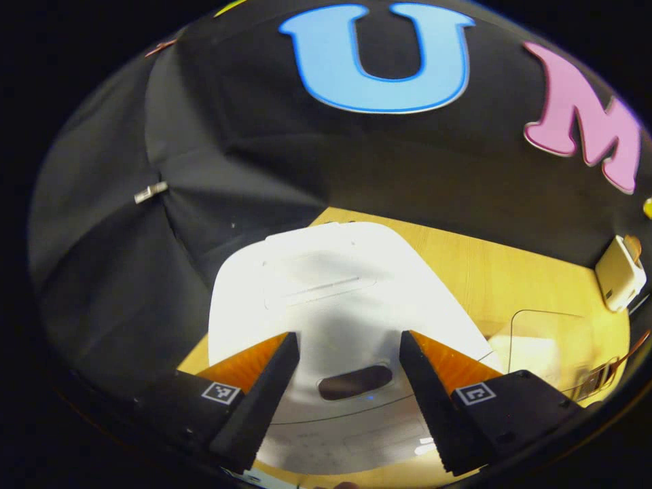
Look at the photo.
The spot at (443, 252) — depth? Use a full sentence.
The z-distance from the camera to the spot at (443, 252) is 482 mm.
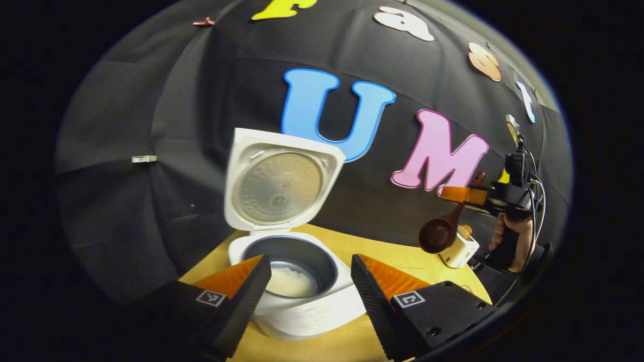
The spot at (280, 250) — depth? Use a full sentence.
The z-distance from the camera to the spot at (280, 250) is 380 mm.
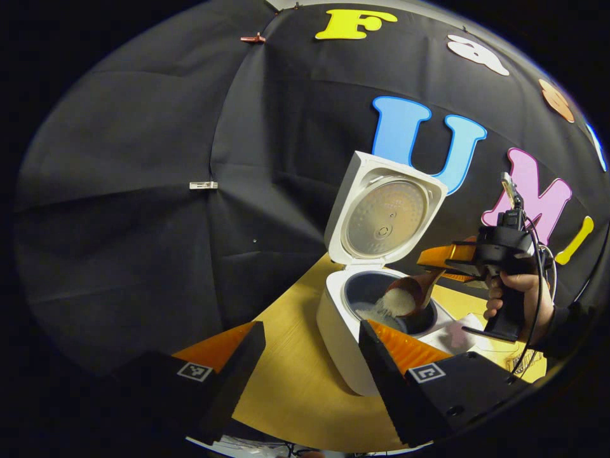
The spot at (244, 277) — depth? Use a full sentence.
The z-distance from the camera to the spot at (244, 277) is 762 mm.
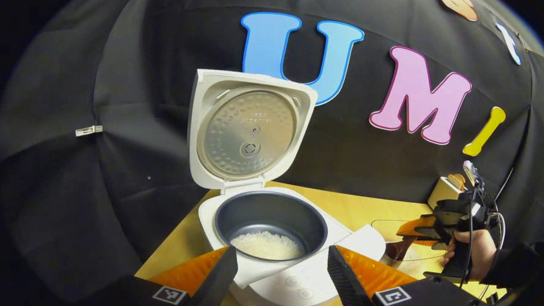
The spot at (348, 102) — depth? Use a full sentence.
The z-distance from the camera to the spot at (348, 102) is 503 mm.
